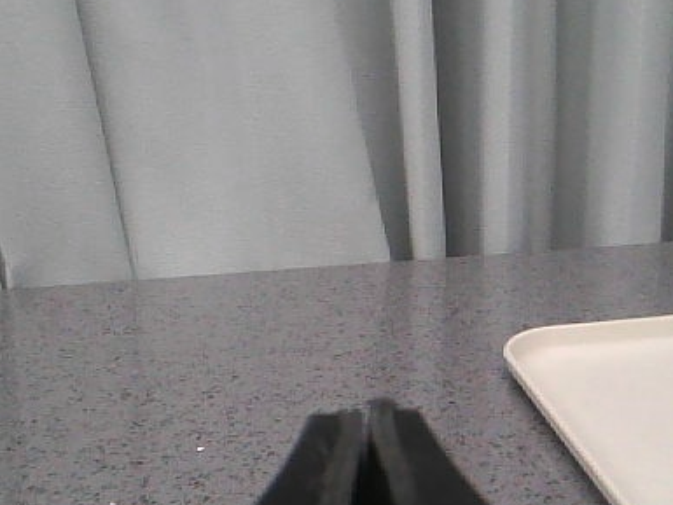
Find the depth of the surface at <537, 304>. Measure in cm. 52.5 centimetres or so.
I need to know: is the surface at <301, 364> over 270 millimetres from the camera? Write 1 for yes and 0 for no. 1
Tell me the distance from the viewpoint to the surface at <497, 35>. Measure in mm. Maybe 619 millimetres.
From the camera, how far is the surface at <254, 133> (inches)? Roughly 24.1 inches.
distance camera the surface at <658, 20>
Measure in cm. Depth: 62.4 centimetres.
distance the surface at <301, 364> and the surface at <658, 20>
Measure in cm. roughly 38.1 centimetres
